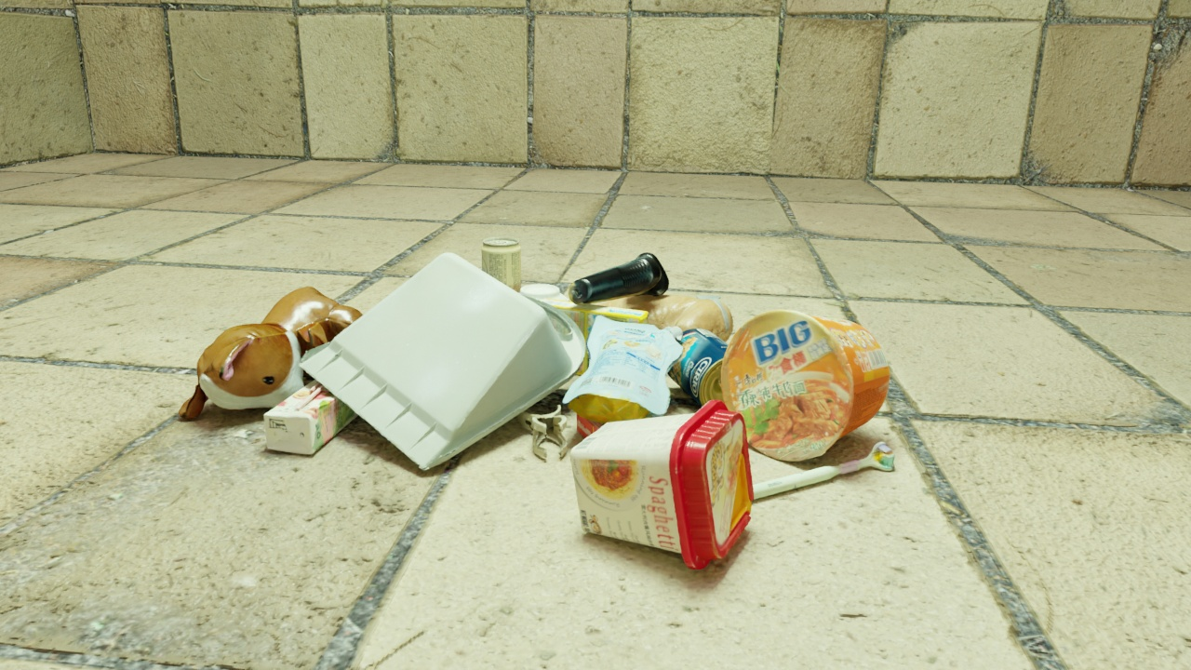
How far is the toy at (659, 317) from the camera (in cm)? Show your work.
Opposite edges: (602, 302), (733, 327)
Actual size across the line of sight ≈ 18.1 cm
Size in pixels = √((733 - 602)² + (327 - 302)²) = 133 px
Focal length ≈ 850 px
Depth = focal length × actual size / size in pixels = 850 × 18.1 / 133 = 115.7 cm
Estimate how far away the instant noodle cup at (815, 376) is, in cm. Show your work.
Opposite edges: (721, 385), (888, 385)
Actual size across the line of sight ≈ 17.2 cm
Size in pixels = 888 - 721 = 167 px
Depth = focal length × actual size / size in pixels = 850 × 17.2 / 167 = 87.5 cm
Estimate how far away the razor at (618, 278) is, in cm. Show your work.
Opposite edges: (568, 291), (668, 280)
Actual size across the line of sight ≈ 12.8 cm
Size in pixels = √((668 - 568)² + (291 - 280)²) = 101 px
Depth = focal length × actual size / size in pixels = 850 × 12.8 / 101 = 107.7 cm
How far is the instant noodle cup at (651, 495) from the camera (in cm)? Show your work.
Opposite edges: (574, 484), (753, 484)
Actual size across the line of sight ≈ 14.7 cm
Size in pixels = 753 - 574 = 179 px
Depth = focal length × actual size / size in pixels = 850 × 14.7 / 179 = 69.8 cm
